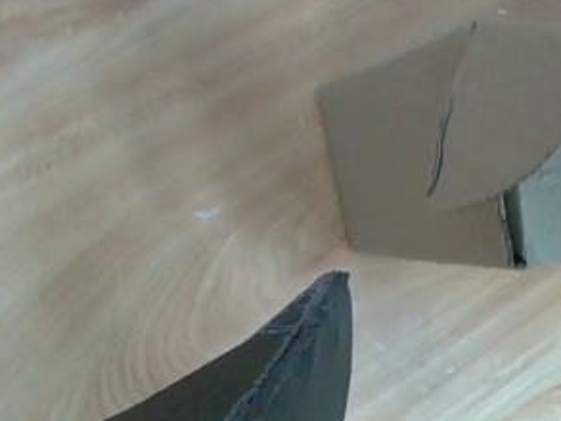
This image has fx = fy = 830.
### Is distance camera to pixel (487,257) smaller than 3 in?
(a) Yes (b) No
b

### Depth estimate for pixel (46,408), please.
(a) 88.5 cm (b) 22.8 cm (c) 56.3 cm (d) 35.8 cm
b

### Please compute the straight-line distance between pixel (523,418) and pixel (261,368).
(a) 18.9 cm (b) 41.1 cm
a

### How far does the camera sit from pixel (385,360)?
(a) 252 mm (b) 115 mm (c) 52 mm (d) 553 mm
a

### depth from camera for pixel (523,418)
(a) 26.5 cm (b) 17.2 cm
a

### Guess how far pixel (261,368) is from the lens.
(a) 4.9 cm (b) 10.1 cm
b

